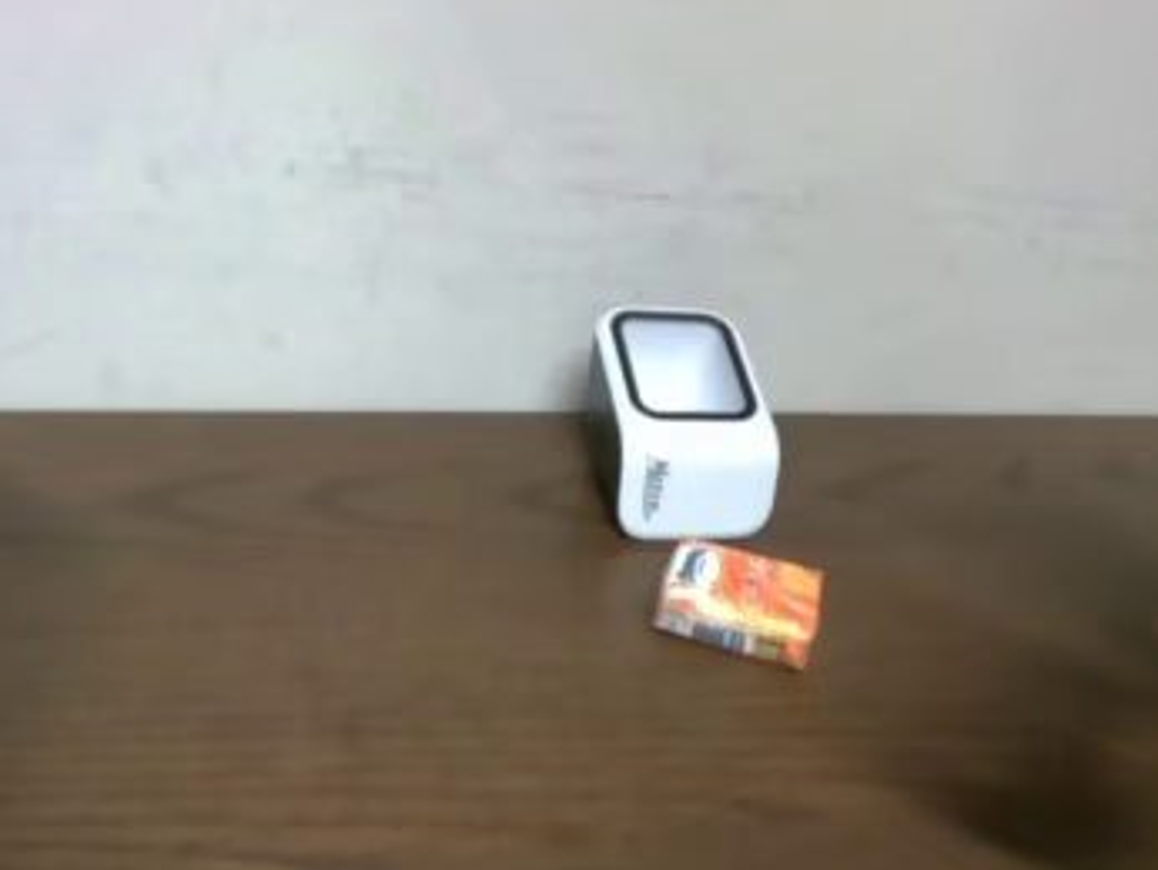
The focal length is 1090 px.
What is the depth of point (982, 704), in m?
0.514
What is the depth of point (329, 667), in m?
0.468
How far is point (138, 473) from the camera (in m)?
0.568
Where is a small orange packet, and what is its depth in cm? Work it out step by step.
Location: (737, 600)
Edges: (665, 583), (817, 621)
Size in pixels = sqrt((817 - 665)**2 + (621 - 583)**2) = 157 px
Real size ~ 7.5 cm
Distance from the camera = focal length * real size / size in pixels = 1090 * 7.5 / 157 = 52.1 cm
